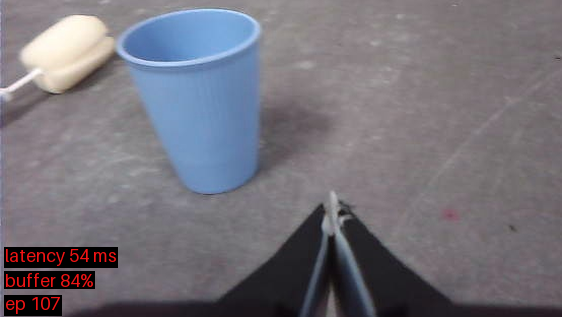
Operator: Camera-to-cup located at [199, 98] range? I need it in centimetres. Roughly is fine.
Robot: Seen from the camera, the cup located at [199, 98] lies at a depth of 26 cm.
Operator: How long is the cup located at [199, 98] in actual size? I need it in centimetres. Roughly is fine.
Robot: The overall length of the cup located at [199, 98] works out to 12 cm.
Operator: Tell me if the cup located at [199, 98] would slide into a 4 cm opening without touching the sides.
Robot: no
